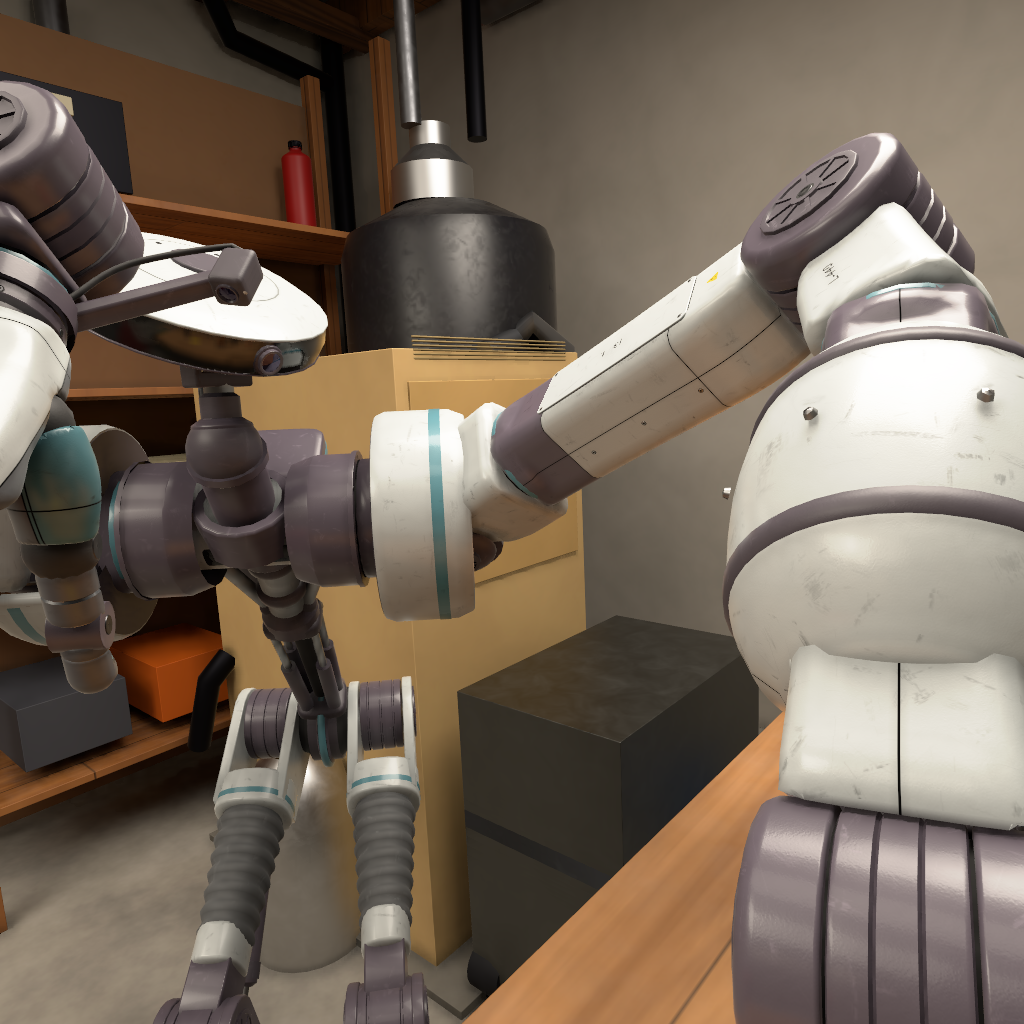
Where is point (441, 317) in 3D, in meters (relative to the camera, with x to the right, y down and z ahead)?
(-0.186, -0.512, 1.917)

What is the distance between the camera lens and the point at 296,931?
152.7 centimetres

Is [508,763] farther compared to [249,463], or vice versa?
[508,763]

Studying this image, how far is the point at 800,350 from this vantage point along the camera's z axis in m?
0.54

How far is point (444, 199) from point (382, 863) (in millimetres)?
1693

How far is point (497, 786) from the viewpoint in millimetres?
1340

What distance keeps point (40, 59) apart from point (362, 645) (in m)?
1.89

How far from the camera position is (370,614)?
4.850ft

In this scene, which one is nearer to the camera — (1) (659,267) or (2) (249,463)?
(2) (249,463)

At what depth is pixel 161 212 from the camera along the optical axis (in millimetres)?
1902

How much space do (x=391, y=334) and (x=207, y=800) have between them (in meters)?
1.52

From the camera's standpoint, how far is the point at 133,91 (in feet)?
7.20

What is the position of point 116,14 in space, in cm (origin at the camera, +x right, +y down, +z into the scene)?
(-144.4, -181.6, 265.7)

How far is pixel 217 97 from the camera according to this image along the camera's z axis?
94.13 inches

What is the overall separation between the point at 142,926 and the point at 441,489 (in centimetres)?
161.6

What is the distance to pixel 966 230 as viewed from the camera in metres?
1.94

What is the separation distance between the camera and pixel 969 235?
194.0 cm

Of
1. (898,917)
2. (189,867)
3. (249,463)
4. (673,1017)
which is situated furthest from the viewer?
(189,867)

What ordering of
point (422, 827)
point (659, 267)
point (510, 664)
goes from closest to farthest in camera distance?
1. point (422, 827)
2. point (510, 664)
3. point (659, 267)

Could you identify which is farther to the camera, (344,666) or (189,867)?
(189,867)

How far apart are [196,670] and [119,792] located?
0.61 meters

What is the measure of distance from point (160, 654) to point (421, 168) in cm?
155.8

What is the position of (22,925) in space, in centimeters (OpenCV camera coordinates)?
(-116.1, 98.1, 172.6)
